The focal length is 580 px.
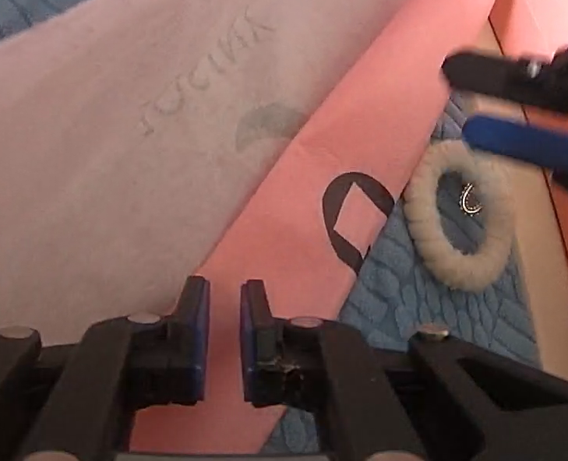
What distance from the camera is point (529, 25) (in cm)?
38.5

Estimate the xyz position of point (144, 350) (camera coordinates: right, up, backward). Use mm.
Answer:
(-25, -22, -102)

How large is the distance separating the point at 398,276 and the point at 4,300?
16.6 centimetres

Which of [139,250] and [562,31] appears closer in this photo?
[139,250]

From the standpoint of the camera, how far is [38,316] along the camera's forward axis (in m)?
0.16

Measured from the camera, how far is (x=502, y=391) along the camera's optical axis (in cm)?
8.6

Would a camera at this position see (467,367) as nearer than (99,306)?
Yes

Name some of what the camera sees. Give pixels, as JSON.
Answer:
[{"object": "salmon pink paper bag", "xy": [303, 153]}, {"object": "cream fuzzy hair tie", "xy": [459, 214]}, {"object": "pale pink cloth pouch", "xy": [8, 153]}]

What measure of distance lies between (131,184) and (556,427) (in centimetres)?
14.8

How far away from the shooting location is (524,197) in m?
0.35

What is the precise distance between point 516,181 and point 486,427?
0.31 metres

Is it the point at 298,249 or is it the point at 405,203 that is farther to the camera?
the point at 405,203

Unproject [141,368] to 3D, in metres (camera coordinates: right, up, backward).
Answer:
(-0.024, -0.024, -0.097)

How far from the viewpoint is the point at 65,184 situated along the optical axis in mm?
169

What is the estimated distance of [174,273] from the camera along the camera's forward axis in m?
0.18

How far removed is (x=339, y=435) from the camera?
0.07 m

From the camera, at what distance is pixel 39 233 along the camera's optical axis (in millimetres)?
161

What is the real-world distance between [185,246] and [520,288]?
0.21 metres
